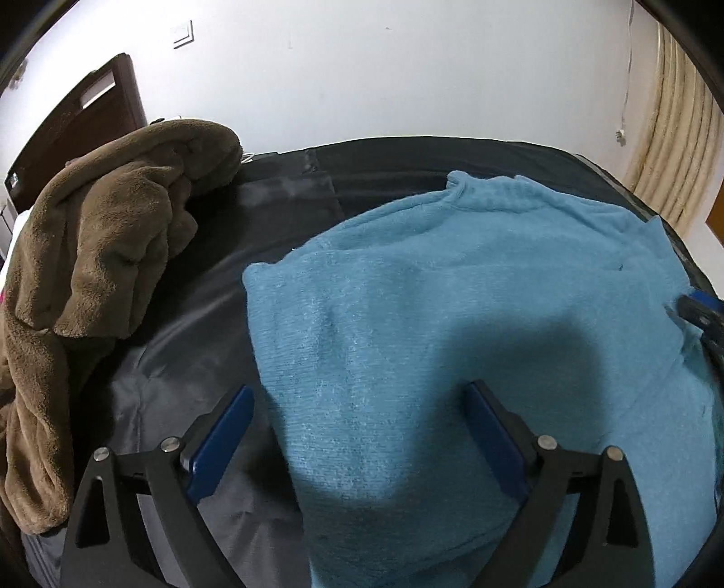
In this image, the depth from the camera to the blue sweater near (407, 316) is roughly 120 mm.
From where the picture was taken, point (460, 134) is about 720 mm away.
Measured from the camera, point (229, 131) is 221 mm away.
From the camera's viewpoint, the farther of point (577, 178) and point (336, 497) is point (577, 178).
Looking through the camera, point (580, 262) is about 160 mm away.
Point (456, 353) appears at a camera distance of 113 mm.
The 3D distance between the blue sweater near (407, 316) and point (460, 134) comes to 876 mm.
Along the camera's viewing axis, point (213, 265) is 186 mm out.
